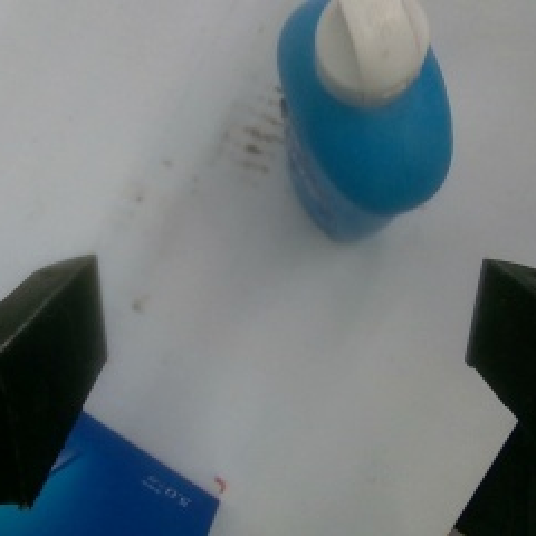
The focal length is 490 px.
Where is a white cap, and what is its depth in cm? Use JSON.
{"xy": [371, 39], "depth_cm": 13.2}
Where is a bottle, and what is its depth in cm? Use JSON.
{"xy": [369, 123], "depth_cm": 15.4}
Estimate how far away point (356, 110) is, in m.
0.151
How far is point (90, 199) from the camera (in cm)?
34.5
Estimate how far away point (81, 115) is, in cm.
34.6
